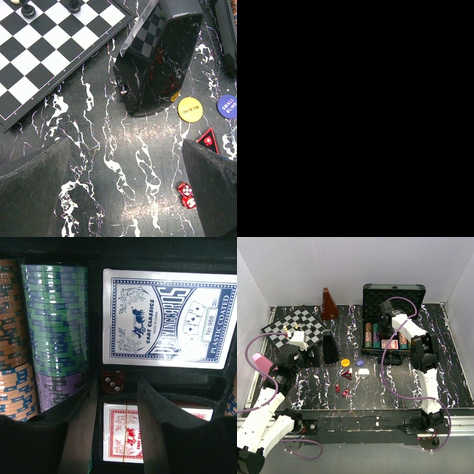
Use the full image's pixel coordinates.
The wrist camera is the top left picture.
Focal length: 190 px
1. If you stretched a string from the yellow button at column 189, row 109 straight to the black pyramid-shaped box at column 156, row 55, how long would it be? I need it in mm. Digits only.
182
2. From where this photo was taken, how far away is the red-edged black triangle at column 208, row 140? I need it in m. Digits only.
0.349
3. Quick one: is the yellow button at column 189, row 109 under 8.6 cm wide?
Yes.
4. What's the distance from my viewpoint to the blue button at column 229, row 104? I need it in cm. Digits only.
37.2
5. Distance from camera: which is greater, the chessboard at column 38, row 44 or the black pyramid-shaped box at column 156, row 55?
chessboard
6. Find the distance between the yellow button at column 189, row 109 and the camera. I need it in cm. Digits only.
36.2
